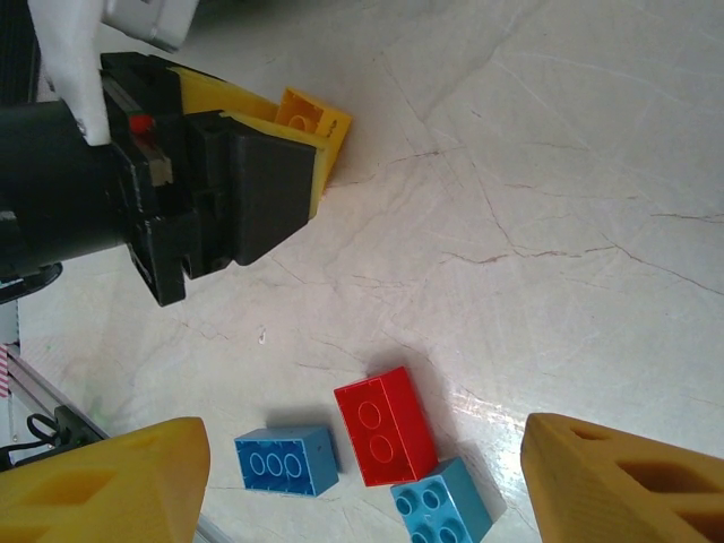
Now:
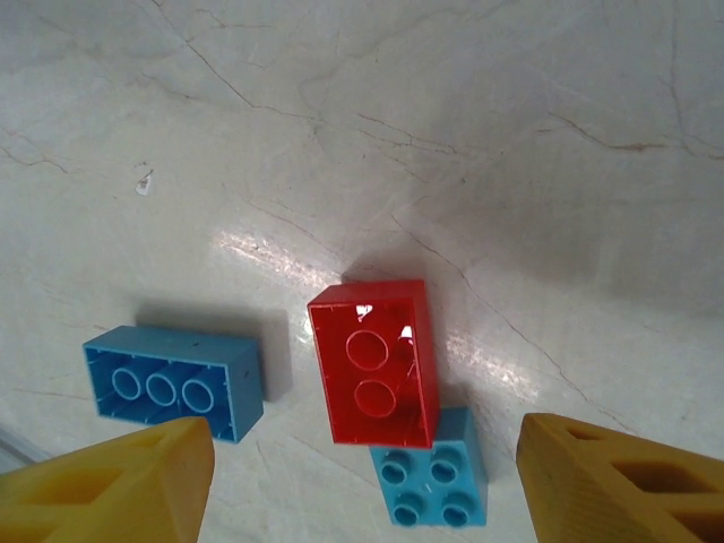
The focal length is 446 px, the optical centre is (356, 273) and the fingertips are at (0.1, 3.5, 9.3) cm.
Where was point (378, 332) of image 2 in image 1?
[373, 402]
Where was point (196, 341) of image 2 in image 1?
[292, 430]
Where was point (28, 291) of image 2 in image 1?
[214, 415]
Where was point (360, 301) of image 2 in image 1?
[360, 382]
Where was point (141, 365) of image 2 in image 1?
[263, 449]
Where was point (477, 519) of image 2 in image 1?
[467, 540]
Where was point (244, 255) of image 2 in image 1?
[314, 370]
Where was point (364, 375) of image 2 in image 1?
[372, 432]
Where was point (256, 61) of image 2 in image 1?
[302, 260]
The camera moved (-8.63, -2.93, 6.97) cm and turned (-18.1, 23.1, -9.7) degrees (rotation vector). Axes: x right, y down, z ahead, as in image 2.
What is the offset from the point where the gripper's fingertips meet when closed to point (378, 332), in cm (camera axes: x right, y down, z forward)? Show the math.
In image 1: (373, 402)
Lens distortion: small
Corrected for the turn = (373, 402) rotated by (18.1, -23.1, 9.7) degrees = (177, 246)
Shift in x = 177 − 378 = -201 px
Pixels from centre = 177 − 356 = -179 px
Depth = (focal length × move right − pixels from centre × move ahead) / shift = (446 × (-8.63) − (-179) × 6.97) / (-201) = (-3848.98 − (-1247.63)) / (-201) = -2601.35 / (-201) = 12.9 cm
Right of the camera = (x − centre x) × depth / focal length = (378 − 356) × 12.9 / 446 = 0.6 cm
Down from the camera = (y − centre y) × depth / focal length = (332 − 273) × 12.9 / 446 = 1.7 cm
Offset = (right, down, depth) − fingertips = (0.6, 1.7, 12.9) − (0.1, 3.5, 9.3) = (0.5, -1.8, 3.6) cm
Would the fingertips close on that exact spot? no
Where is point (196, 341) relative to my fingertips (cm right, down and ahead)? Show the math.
In image 1: (292, 430)
Lens distortion: small
Corrected for the turn = (292, 430) rotated by (18.1, -23.1, 9.7) degrees = (78, 264)
Shift in x = 78 − 196 = -118 px
Pixels from centre = 78 − 356 = -278 px
Depth = (focal length × move right − pixels from centre × move ahead) / shift = (446 × (-8.63) − (-278) × 6.97) / (-118) = (-3848.98 − (-1937.66)) / (-118) = -1911.32 / (-118) = 16.2 cm
Right of the camera = (x − centre x) × depth / focal length = (196 − 356) × 16.2 / 446 = -5.8 cm
Down from the camera = (y − centre y) × depth / focal length = (341 − 273) × 16.2 / 446 = 2.5 cm
Offset = (right, down, depth) − fingertips = (-5.8, 2.5, 16.2) − (0.1, 3.5, 9.3) = (-5.9, -1.0, 6.9) cm
Would the fingertips close on that exact spot? no
